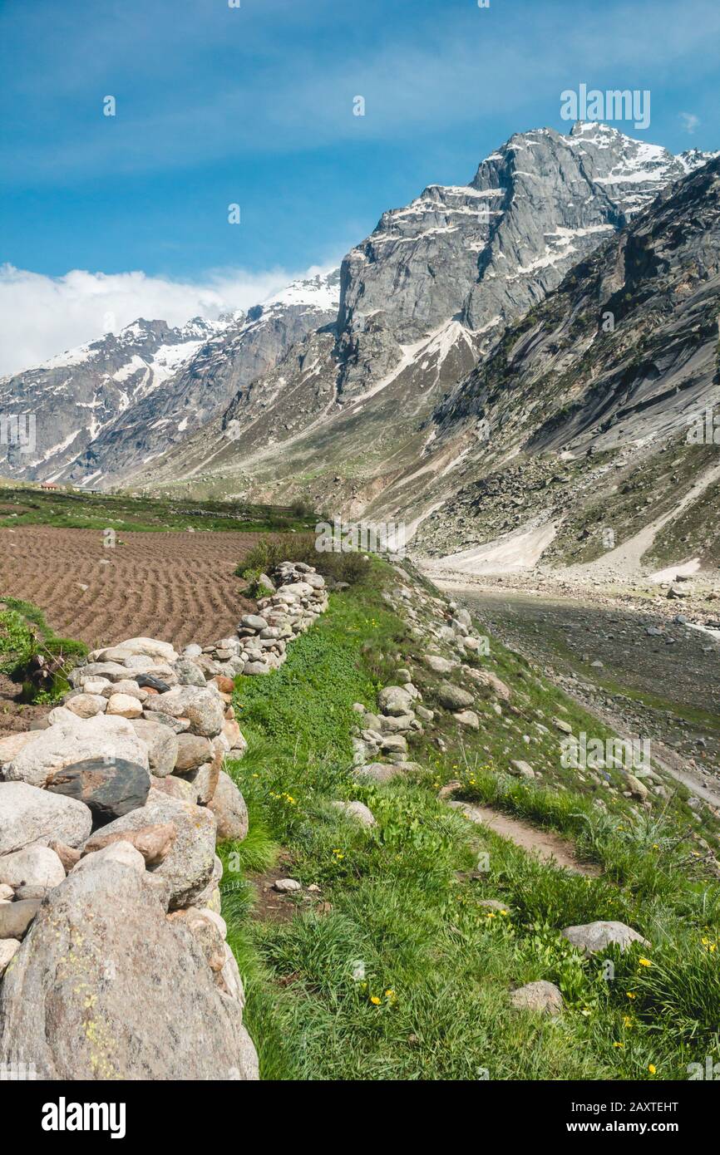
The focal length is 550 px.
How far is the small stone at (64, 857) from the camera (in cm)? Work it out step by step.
Opposite edges: (49, 841), (70, 871)
Real size ≈ 23.8 cm
Size in the image = √((70 - 49)² + (871 - 841)²) = 37 px
Distance = focal length · real size / size in the image = 550 · 23.8 / 37 = 353.8 cm
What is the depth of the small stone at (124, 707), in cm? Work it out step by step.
Opposite edges: (107, 702), (143, 710)
Real size ≈ 37.0 cm
Size in the image = √((143 - 107)² + (710 - 702)²) = 37 px
Distance = focal length · real size / size in the image = 550 · 37.0 / 37 = 550.0 cm
